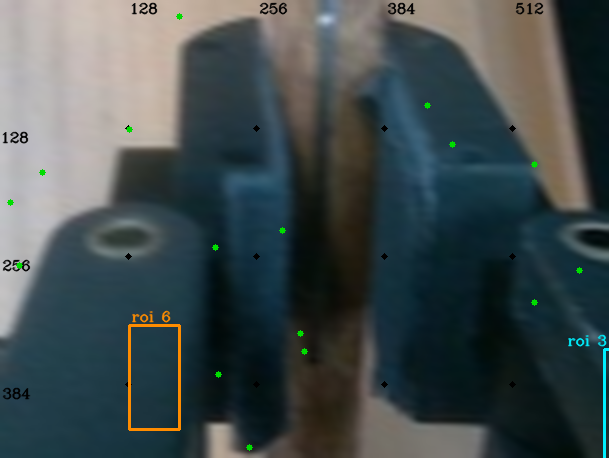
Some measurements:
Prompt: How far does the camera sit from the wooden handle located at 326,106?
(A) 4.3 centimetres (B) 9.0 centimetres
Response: (B) 9.0 centimetres

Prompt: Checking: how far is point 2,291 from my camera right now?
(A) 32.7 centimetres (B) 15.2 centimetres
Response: (B) 15.2 centimetres

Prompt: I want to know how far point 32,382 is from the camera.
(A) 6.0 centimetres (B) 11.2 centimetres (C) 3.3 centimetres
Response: (A) 6.0 centimetres

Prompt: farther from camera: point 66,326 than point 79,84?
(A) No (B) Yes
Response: (A) No

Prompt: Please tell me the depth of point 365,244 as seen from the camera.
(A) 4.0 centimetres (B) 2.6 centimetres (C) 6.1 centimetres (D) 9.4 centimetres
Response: (D) 9.4 centimetres

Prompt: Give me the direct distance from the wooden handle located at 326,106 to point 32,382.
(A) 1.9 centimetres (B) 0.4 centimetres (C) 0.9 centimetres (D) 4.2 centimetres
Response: (D) 4.2 centimetres

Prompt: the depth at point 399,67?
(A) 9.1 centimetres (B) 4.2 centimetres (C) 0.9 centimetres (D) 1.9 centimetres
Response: (A) 9.1 centimetres

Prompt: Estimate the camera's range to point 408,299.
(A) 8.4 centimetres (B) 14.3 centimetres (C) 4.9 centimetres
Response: (A) 8.4 centimetres

